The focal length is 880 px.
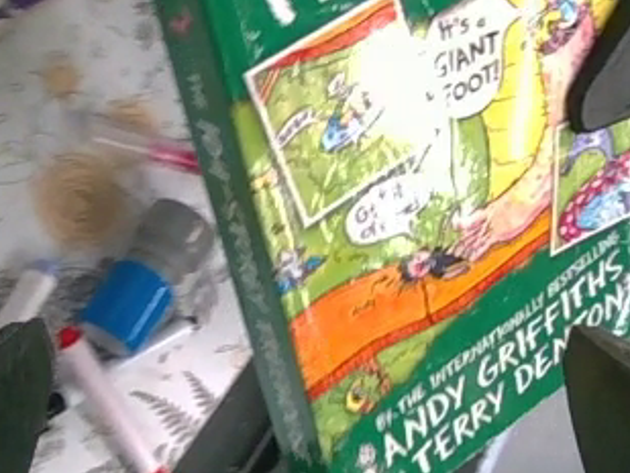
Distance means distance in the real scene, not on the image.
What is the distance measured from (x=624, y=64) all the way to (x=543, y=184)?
0.120ft

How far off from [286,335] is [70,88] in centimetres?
22.1

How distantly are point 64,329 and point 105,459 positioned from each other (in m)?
0.060

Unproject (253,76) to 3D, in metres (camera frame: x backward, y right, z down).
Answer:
(-0.169, -0.012, -0.031)

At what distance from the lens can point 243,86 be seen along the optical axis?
0.168 metres

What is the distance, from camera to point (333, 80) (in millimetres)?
179

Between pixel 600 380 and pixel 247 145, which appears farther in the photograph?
pixel 247 145

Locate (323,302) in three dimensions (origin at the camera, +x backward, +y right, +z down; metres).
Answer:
(-0.199, 0.002, 0.015)

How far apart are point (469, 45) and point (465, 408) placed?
0.331 ft

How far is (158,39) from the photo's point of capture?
1.347 ft

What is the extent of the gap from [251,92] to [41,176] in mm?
216

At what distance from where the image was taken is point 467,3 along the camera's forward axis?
0.192m

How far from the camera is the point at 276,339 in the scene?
202mm

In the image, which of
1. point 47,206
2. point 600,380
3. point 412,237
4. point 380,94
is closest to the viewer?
point 600,380

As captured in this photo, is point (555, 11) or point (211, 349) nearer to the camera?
point (555, 11)

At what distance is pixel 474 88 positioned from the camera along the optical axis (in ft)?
0.662

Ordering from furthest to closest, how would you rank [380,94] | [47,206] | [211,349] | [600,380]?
[211,349]
[47,206]
[380,94]
[600,380]

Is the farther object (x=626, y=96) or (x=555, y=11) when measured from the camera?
(x=626, y=96)

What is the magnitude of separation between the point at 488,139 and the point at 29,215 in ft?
0.703

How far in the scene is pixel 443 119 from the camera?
20.0 centimetres

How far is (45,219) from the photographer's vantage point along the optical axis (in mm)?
359

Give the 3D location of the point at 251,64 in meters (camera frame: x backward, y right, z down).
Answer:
(-0.167, -0.012, -0.033)

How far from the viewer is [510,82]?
20.8 centimetres
